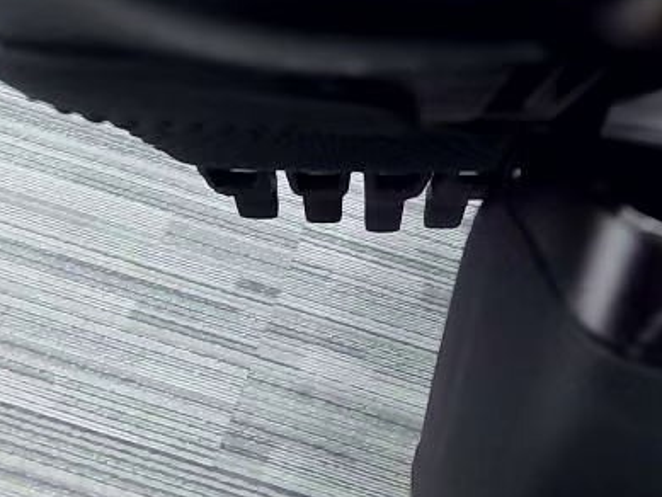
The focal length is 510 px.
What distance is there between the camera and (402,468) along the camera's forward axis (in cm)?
50.2

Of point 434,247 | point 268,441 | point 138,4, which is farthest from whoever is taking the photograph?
point 434,247

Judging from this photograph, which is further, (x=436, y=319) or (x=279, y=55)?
(x=436, y=319)

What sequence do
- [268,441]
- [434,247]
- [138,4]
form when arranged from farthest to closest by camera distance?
[434,247] → [268,441] → [138,4]

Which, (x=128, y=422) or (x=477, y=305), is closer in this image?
(x=477, y=305)

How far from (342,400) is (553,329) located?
0.510m

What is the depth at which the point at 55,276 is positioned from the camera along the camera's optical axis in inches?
22.62

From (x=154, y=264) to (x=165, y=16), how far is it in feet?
1.884

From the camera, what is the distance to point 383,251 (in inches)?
23.58

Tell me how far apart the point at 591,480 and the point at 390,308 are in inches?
20.97

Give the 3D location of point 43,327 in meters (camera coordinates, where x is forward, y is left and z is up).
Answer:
(0.551, 0.303, -0.085)

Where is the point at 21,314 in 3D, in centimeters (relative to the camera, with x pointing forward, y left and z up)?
(55.7, 32.8, -7.1)

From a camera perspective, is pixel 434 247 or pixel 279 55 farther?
pixel 434 247

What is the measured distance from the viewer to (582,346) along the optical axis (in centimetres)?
4.0

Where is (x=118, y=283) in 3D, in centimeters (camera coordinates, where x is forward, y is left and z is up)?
(57.4, 23.4, -4.0)

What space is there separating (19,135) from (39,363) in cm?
28.5

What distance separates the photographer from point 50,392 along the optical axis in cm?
52.5

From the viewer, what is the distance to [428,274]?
1.931ft

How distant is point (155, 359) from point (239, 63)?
544 mm

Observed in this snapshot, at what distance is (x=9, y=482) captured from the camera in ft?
1.609

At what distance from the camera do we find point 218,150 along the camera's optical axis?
0.223ft

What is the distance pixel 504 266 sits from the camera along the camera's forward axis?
2.10 inches

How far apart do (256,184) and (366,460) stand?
456 mm
